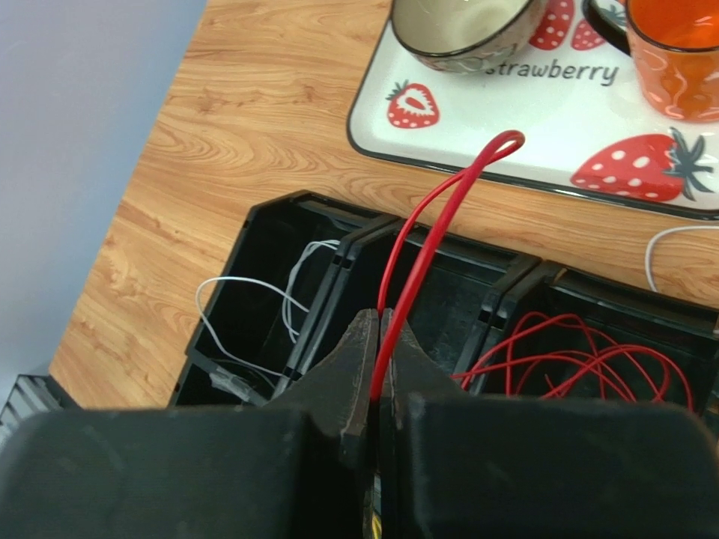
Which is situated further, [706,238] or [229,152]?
[229,152]

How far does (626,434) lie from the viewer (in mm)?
32

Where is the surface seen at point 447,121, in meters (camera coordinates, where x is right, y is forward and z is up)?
(0.079, 0.428, 0.132)

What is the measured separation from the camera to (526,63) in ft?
1.308

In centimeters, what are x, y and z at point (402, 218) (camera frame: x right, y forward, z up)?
(3.5, 39.2, 4.1)

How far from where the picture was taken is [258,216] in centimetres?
42.7

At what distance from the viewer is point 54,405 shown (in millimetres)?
676

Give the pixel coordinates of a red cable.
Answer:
[434,230]

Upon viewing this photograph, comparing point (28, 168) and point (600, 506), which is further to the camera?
point (28, 168)

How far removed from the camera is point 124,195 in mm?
709

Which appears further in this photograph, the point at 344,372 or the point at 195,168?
the point at 195,168

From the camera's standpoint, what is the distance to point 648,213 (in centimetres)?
32.3

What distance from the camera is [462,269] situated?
363 mm

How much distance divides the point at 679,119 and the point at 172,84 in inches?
25.75

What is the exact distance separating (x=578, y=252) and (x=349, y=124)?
0.248 meters

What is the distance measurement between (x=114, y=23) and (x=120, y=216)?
268mm

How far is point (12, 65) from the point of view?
617 millimetres

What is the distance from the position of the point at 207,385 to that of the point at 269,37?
17.15 inches
